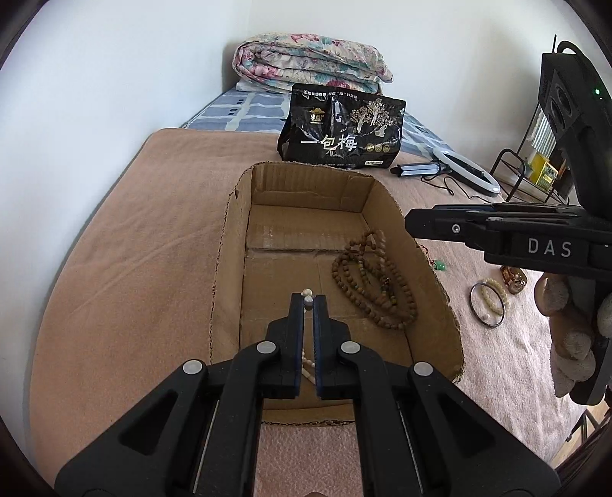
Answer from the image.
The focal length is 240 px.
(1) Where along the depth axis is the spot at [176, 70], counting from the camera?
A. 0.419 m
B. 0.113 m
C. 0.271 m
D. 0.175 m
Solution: A
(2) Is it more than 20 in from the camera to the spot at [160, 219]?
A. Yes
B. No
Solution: B
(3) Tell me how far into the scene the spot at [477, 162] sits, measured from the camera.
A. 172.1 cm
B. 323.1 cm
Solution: A
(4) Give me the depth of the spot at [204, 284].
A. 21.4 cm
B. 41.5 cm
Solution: A
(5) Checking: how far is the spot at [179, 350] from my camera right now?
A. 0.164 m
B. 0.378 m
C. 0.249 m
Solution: A
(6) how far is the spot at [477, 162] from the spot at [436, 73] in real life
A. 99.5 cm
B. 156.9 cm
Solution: A
